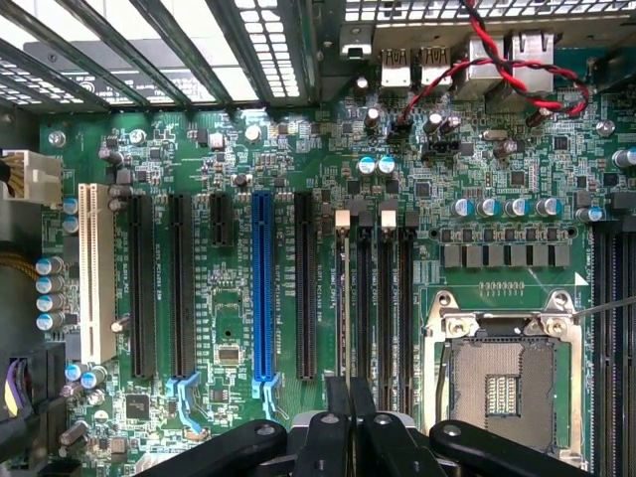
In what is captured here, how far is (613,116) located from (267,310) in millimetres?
192

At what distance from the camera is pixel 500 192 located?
0.624ft

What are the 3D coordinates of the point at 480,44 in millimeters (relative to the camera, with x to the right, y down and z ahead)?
(68, -83, 162)

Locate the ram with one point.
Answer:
[345, 298]

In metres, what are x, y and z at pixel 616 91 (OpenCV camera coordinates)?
(0.144, -0.073, 0.185)

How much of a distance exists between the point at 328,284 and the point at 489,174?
95 millimetres

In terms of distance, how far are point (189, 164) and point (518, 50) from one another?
0.16 m

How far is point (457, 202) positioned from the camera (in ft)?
0.60

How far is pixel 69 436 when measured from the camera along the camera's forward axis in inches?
7.47

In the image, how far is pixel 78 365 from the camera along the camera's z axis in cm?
19.3

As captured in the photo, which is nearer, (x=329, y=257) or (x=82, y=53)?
(x=82, y=53)

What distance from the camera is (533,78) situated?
0.16 m

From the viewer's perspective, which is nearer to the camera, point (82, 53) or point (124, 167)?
point (82, 53)

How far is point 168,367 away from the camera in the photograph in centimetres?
19.8

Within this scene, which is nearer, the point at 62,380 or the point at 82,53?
the point at 82,53

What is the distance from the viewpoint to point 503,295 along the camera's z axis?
0.19m

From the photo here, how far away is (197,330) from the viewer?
0.647 ft

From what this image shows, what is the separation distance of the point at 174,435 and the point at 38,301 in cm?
9.5
